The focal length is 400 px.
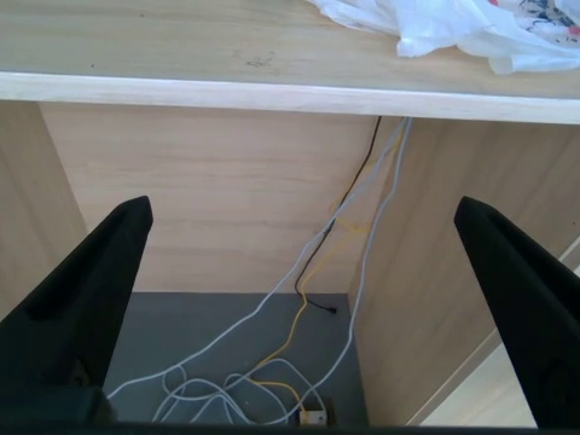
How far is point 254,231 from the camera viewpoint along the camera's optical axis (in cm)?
102.0

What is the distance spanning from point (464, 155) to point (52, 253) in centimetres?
78.6

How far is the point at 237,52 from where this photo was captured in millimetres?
293

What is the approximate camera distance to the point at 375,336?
3.264 feet

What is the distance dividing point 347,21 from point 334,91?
0.105 meters

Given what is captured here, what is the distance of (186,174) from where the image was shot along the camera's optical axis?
87.6 cm

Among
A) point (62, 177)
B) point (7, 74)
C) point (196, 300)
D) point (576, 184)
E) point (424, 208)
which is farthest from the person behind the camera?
point (196, 300)

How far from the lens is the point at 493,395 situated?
65.8cm

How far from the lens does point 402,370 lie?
2.721 feet

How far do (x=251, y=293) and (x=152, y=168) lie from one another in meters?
0.516

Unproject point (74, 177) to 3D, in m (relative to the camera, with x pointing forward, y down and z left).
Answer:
(0.859, -0.087, 0.477)

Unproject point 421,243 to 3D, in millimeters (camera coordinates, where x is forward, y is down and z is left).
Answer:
(750, 51, -240)

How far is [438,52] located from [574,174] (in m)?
0.221

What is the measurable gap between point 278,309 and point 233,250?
0.238 metres

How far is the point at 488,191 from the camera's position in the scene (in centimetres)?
55.1

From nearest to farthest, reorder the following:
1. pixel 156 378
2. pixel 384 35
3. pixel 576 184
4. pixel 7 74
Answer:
pixel 7 74, pixel 384 35, pixel 576 184, pixel 156 378

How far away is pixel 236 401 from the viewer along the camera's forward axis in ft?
3.315

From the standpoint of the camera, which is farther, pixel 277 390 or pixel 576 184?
pixel 277 390

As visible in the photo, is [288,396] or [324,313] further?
[324,313]

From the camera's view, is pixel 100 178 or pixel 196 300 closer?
pixel 100 178

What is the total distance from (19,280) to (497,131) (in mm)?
799

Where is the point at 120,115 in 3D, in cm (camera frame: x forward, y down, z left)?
(76.4, -19.6, 33.2)

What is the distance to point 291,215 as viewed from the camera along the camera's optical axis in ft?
3.231
